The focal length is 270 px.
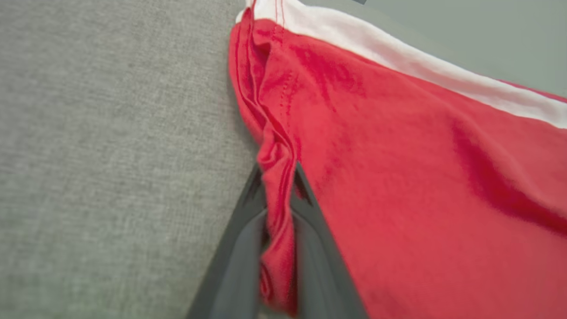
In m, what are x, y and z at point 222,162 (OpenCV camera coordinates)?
(-0.023, 0.001, 0.097)

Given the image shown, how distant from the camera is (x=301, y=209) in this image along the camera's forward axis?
0.078 m

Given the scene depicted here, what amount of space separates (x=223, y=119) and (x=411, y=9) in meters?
0.639

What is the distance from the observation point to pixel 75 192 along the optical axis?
0.244 feet

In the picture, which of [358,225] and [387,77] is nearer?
[358,225]

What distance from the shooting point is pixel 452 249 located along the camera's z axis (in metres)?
0.113

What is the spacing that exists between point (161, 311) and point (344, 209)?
0.070 metres

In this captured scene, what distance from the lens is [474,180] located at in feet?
0.462

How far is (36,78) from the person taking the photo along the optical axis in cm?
8.7

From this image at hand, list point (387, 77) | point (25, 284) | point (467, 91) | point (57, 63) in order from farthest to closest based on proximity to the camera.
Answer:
1. point (467, 91)
2. point (387, 77)
3. point (57, 63)
4. point (25, 284)

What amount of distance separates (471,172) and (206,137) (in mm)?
136

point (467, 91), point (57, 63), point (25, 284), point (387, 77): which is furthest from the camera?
point (467, 91)

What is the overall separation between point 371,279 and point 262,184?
0.051 metres

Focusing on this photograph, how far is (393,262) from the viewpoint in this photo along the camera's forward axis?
100 millimetres

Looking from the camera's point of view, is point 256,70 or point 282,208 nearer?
point 282,208

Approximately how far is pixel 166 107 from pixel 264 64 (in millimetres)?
53

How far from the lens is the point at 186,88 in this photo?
0.358 ft

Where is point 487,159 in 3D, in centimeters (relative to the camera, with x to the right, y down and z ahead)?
(10.7, 0.0, 14.1)

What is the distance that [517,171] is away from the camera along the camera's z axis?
14.0 cm

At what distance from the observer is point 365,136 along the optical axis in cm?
12.9

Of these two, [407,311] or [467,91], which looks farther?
[467,91]

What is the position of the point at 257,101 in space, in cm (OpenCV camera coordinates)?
(-1.1, -2.5, 11.2)
